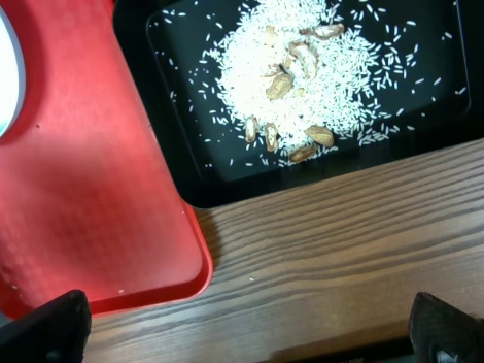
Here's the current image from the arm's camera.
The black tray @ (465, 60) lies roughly 0.278 m from the fingertips.
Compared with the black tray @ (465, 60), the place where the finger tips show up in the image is lower.
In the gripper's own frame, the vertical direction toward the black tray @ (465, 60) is up.
